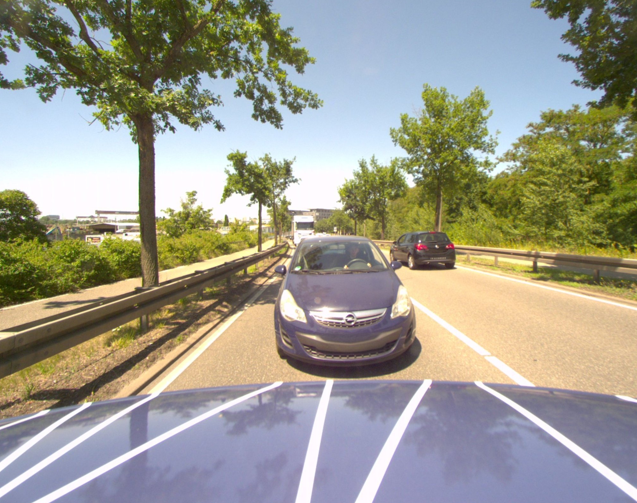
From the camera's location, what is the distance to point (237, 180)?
16.0m

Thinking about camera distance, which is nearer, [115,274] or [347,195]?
[115,274]

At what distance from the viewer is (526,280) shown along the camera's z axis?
324 inches

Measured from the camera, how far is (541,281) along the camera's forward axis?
26.1 ft

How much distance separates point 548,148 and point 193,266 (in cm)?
2169

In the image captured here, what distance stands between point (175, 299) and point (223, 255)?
1596 cm

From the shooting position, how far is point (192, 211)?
22.2 m

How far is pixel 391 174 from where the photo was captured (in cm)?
2629

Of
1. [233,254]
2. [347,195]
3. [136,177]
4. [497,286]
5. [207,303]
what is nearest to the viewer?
[136,177]

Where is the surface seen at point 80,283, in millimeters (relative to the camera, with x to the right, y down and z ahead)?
(-6151, 812, 7837)

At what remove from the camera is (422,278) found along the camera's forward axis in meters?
9.87

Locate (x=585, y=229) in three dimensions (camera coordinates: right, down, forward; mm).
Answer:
(16495, -1359, 17154)

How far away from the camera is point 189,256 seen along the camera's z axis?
14.5m

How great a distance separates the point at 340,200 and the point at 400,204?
22881 millimetres

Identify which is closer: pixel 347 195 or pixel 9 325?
pixel 9 325

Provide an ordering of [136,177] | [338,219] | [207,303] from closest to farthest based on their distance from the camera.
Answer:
[136,177], [207,303], [338,219]

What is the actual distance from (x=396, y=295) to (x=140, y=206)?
469cm

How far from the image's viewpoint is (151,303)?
405cm

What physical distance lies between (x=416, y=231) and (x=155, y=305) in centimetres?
3863

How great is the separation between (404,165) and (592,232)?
11979 mm

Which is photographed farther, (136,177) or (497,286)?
(497,286)

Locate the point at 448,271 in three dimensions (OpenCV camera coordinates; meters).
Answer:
(5.15, 0.75, 11.27)

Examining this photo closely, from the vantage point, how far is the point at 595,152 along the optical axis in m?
19.2
